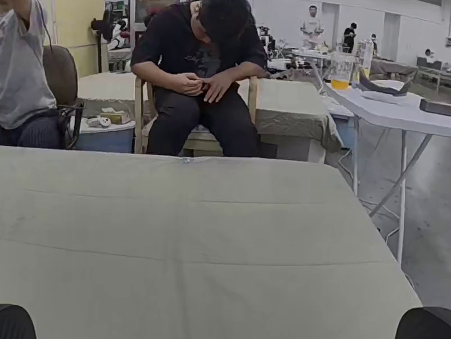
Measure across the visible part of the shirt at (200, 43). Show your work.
Real span ~ 57.0 cm
Opposite edges: (145, 29), (266, 60)
Span in the image = sqrt((266 - 145)**2 + (60 - 29)**2) = 125 px
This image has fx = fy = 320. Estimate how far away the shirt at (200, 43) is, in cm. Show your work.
Depth = focal length * real span / span in the image = 320 * 57.0 / 125 = 145.9 cm
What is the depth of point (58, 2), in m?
2.521
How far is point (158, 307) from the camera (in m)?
0.457
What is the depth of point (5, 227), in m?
0.605
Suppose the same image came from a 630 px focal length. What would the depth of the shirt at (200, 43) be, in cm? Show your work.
Depth = focal length * real span / span in the image = 630 * 57.0 / 125 = 287.3 cm
